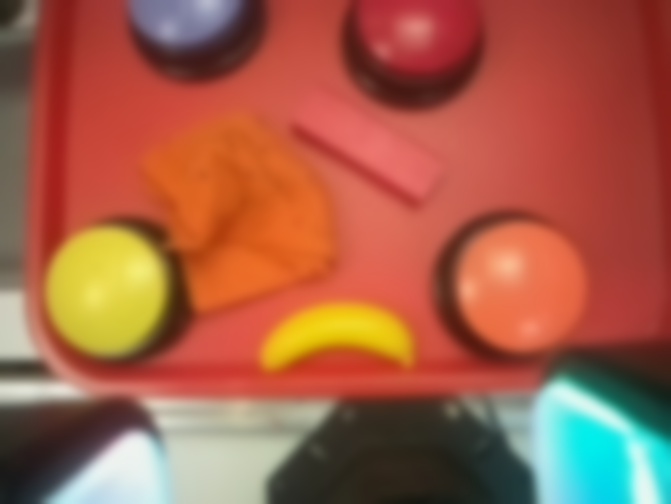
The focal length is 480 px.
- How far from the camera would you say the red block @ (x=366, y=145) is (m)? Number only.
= 0.291
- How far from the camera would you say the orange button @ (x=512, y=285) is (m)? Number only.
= 0.265
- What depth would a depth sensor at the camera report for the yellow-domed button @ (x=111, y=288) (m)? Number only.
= 0.264
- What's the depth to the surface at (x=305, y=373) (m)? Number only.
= 0.287
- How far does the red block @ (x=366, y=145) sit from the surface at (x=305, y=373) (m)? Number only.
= 0.141
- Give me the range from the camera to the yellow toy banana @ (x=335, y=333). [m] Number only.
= 0.280
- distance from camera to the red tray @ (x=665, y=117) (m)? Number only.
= 0.302
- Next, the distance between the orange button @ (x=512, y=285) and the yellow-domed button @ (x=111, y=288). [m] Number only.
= 0.222
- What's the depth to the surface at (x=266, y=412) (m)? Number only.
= 0.301
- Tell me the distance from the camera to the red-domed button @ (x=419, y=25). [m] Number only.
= 0.273
